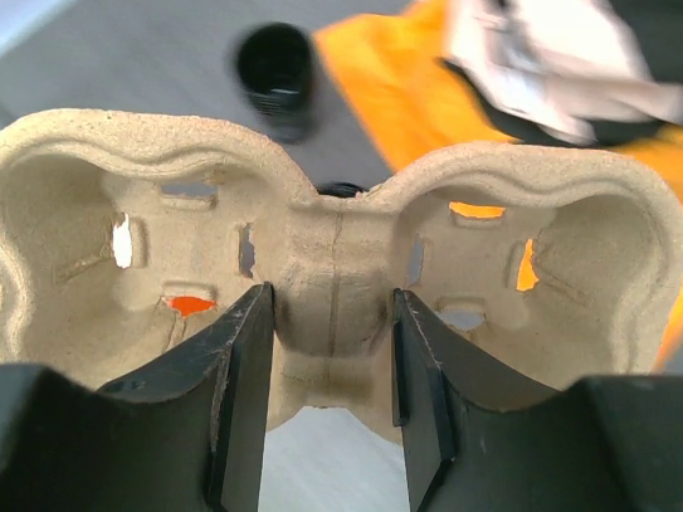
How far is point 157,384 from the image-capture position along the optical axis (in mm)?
75

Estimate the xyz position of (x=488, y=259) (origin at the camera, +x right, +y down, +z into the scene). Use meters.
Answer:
(0.055, 0.001, 0.183)

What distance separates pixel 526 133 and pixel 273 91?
0.978 feet

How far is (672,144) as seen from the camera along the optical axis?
1.066 feet

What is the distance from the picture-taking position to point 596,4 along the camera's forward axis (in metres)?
0.261

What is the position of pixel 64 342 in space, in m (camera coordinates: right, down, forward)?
(-0.092, 0.029, 0.163)

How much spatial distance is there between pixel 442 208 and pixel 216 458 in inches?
4.72

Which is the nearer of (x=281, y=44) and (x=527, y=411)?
(x=527, y=411)

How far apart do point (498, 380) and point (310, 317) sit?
0.075 metres

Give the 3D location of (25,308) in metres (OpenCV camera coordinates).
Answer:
(-0.093, 0.016, 0.145)

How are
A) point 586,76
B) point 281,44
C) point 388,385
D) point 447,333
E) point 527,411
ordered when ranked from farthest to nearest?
point 281,44 > point 586,76 > point 388,385 > point 447,333 > point 527,411

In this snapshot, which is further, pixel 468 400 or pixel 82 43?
pixel 82 43

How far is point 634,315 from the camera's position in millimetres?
151

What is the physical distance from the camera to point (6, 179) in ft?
0.434

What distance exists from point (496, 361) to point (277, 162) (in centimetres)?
7.5

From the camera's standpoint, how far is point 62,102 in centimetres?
62.7

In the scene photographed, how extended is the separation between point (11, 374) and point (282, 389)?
125 millimetres

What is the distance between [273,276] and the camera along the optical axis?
0.487 ft

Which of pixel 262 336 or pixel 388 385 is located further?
pixel 388 385

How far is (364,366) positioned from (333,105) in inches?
20.09

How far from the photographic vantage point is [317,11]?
0.644m

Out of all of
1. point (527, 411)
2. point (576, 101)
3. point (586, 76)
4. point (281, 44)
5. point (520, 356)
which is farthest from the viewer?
point (281, 44)

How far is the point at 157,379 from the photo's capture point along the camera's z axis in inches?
3.05
